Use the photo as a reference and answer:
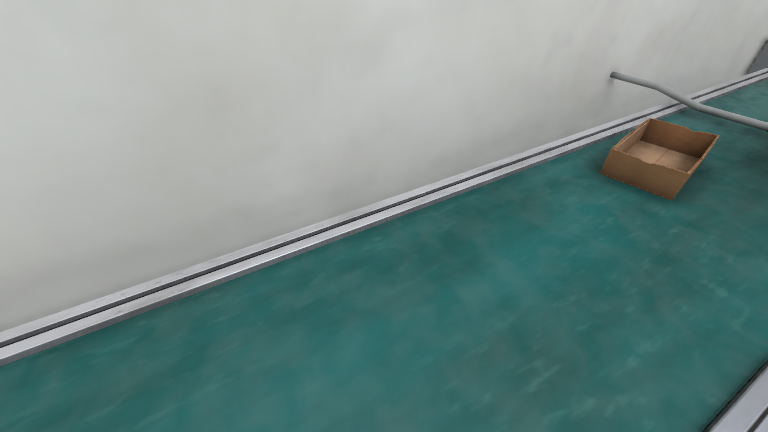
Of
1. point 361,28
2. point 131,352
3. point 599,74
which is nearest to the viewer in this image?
point 131,352

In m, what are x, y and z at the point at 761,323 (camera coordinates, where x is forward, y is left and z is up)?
(0.353, -0.405, -0.115)

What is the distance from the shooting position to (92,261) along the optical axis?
500 mm

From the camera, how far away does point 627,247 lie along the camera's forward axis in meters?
0.44

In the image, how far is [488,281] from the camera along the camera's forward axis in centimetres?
40.3

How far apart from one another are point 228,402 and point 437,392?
0.625 ft

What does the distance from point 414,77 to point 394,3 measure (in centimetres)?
12.5

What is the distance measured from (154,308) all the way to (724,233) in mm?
753

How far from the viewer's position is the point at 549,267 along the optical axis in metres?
0.42

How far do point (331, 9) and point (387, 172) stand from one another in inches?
12.34

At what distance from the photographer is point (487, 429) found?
0.917 ft

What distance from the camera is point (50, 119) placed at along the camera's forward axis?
0.39 meters

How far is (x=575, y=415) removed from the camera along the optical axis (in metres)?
0.29

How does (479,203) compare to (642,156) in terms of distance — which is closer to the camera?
(479,203)

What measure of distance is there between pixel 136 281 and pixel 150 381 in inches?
12.19

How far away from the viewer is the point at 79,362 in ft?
1.08

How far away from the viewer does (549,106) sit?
843mm

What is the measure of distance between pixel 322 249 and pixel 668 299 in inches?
16.54

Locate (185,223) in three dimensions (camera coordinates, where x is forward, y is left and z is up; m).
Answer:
(0.539, 0.325, -0.012)

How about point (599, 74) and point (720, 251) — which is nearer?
point (720, 251)

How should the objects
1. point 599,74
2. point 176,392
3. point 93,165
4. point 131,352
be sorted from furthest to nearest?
1. point 599,74
2. point 93,165
3. point 131,352
4. point 176,392

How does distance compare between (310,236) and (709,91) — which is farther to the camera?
(709,91)

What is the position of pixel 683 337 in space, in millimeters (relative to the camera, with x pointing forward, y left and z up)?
(342, -311, -126)
